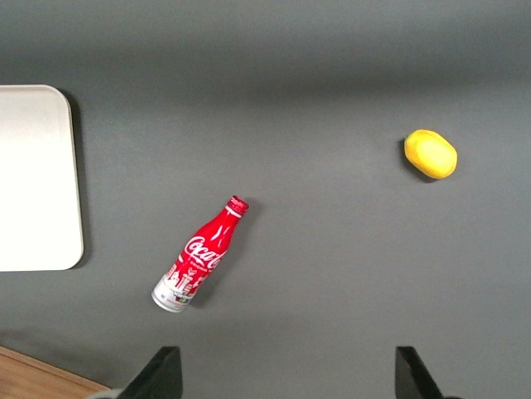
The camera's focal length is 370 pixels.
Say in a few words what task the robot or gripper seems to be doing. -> Probably picking up tabletop objects
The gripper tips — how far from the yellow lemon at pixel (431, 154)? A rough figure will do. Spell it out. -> Forty-three centimetres.
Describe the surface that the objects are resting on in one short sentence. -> The objects are on a plain, matte grey surface.
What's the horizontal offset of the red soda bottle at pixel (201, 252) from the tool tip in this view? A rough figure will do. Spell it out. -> Left fourteen centimetres.
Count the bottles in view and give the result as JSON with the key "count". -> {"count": 1}
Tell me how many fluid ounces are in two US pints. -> There are 32 US fluid ounces in two US pints.
